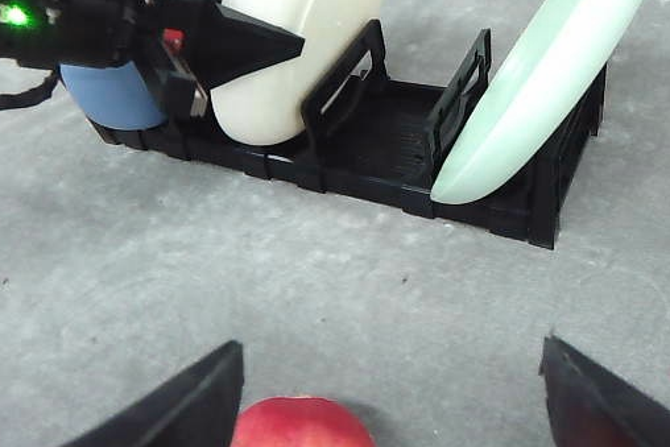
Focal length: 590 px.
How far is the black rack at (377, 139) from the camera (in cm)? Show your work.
Real size ~ 12.5 cm
Edge pixels: (331, 191), (371, 21)
Apparent size = sqrt((371 - 331)**2 + (191 - 21)**2) = 175 px
Distance from the camera = focal length * real size / apparent size = 590 * 12.5 / 175 = 42.1 cm
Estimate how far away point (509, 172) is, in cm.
29.6
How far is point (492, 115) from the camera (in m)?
0.340
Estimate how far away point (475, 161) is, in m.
0.284
